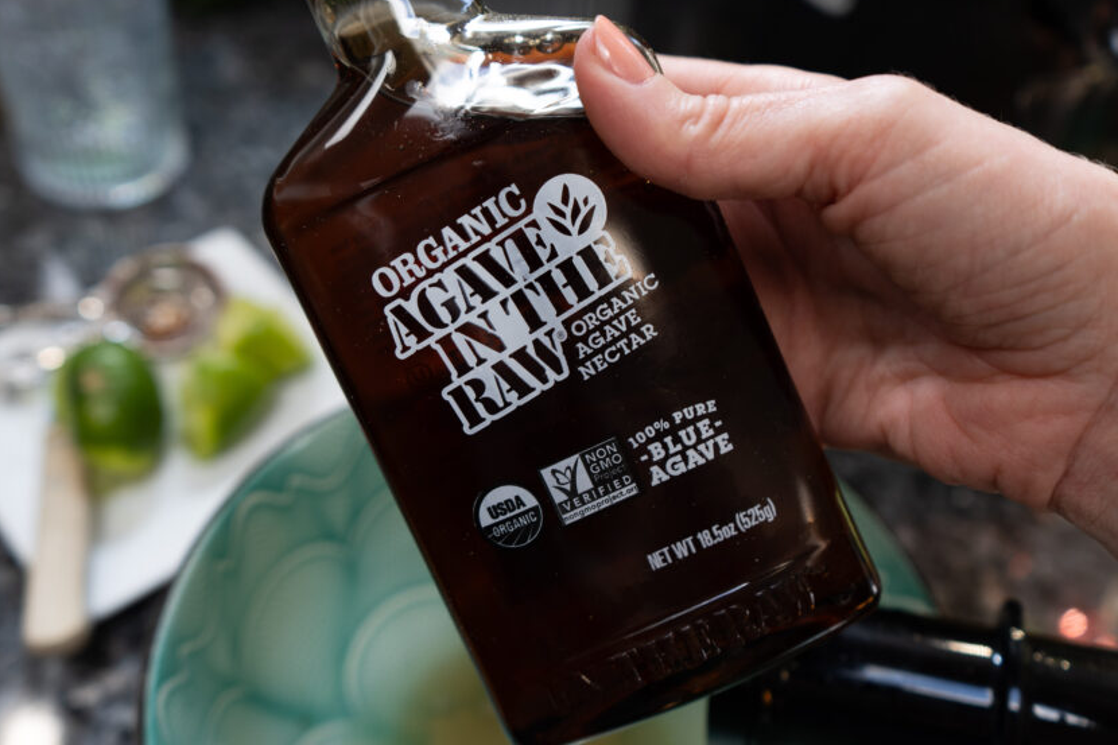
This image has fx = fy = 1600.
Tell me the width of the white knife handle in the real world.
2.0 cm
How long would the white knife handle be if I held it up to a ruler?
8.0 cm
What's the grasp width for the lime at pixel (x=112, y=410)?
5.2 cm
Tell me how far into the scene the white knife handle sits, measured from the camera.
57.3 cm
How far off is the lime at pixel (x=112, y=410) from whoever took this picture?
59.0 cm
